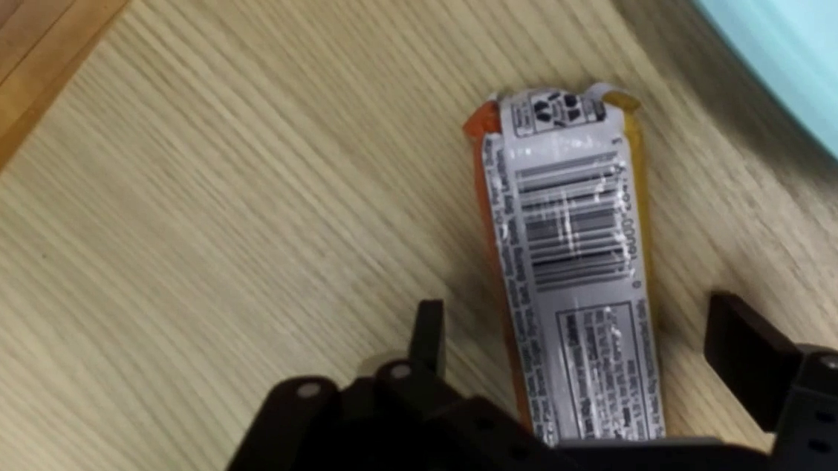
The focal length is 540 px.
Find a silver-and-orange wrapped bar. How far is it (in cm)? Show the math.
Location: (577, 275)
Edge pixels: (497, 271), (649, 259)
Span in pixels = √((649 - 497)² + (271 - 259)²) = 152 px
Actual span ≈ 3.8 cm
Depth = focal length · actual span / span in pixels = 540 · 3.8 / 152 = 13.5 cm
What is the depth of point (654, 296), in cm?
15.9
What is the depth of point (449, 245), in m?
0.166
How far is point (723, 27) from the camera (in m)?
0.112
